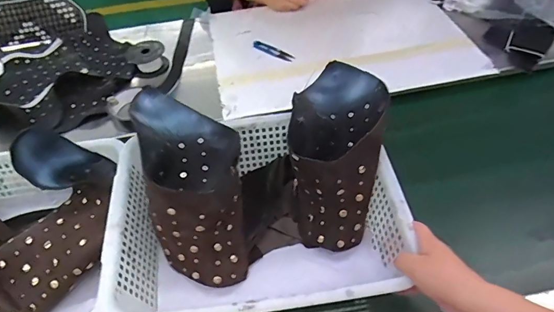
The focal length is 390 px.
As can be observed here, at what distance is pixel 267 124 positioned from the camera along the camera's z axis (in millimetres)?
634

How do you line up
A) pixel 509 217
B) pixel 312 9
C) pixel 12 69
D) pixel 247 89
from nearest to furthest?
pixel 509 217
pixel 247 89
pixel 12 69
pixel 312 9

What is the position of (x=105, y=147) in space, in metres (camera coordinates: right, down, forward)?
(-0.271, -0.014, 0.618)

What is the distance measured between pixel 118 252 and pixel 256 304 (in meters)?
0.193

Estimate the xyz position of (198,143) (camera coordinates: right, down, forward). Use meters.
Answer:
(-0.121, -0.019, 0.608)

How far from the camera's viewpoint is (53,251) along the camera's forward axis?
544 mm

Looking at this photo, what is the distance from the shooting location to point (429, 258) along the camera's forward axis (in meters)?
0.449

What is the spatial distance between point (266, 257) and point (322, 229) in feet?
0.318

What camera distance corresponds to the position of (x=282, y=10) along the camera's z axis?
999mm

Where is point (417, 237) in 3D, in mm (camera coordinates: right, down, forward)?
(170, 99, 479)

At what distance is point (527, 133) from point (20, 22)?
1.580m

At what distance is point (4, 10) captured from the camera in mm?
1354

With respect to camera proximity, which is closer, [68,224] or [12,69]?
[68,224]

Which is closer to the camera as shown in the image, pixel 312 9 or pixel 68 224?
pixel 68 224

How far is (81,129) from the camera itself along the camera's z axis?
756mm

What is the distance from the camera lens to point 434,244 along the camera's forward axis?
46.3 cm

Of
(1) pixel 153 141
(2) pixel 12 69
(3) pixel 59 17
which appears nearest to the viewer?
(1) pixel 153 141

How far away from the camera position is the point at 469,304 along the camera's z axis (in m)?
0.410

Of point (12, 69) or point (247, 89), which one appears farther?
point (12, 69)

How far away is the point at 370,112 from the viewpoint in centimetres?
60.0

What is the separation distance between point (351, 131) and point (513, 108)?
0.408 m

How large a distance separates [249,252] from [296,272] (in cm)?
7.6

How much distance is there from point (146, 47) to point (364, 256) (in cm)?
62.4
